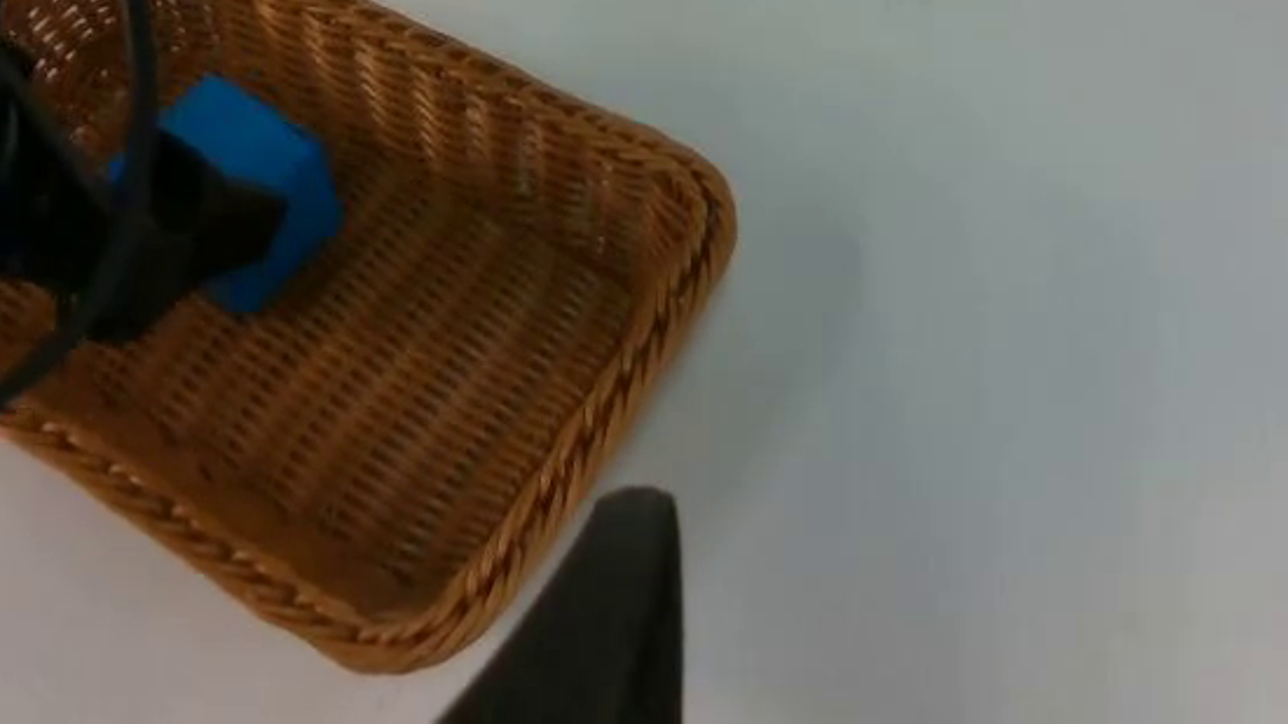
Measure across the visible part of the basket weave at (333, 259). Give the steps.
Physical size ≈ 19.5 cm
Endpoints: (190, 558), (441, 36)
Size in the image = √((441 − 190)² + (558 − 36)²) = 579 px
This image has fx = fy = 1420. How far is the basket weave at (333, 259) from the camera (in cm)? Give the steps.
Depth = focal length × physical size ÷ size in the image = 1420 × 19.5 ÷ 579 = 47.8 cm
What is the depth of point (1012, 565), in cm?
47.6
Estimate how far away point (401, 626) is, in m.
0.396
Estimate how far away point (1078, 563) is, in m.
0.477
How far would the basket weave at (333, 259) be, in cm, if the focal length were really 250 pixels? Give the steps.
Depth = focal length × physical size ÷ size in the image = 250 × 19.5 ÷ 579 = 8.4 cm
